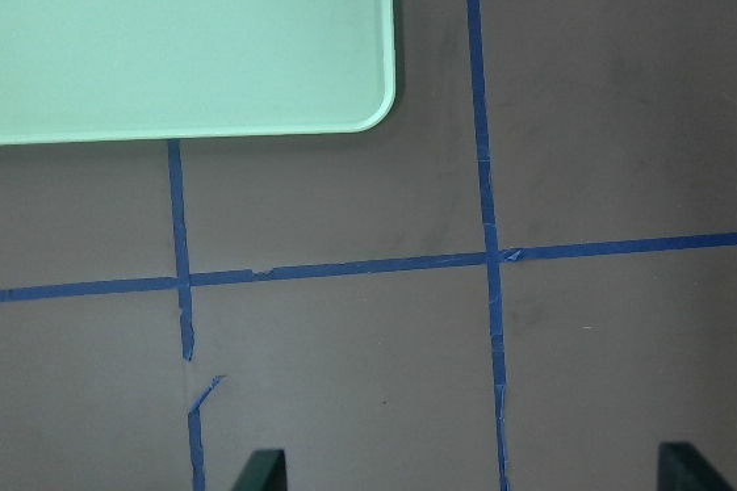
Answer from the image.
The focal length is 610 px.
how far in front of the tool tip is the light-green tray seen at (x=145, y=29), along the approach
a. 1.461 m
b. 3.058 m
c. 0.333 m
d. 0.698 m

c

Which way, up or down in the wrist camera picture, should the jaws move so they point straight at the light-green tray?
a. down
b. up

b

Please report the left/right offset of the light-green tray from the gripper.
a. 0.232 m left
b. 0.232 m right

a

